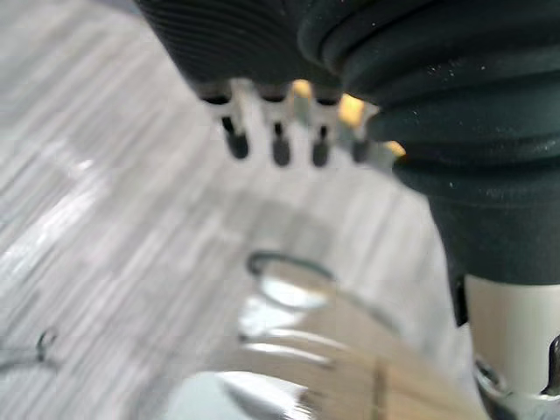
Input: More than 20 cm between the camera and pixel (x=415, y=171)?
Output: no
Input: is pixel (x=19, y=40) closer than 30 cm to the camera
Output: no
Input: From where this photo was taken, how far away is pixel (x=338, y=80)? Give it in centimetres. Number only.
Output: 10.4
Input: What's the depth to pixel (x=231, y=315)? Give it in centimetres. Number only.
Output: 49.3
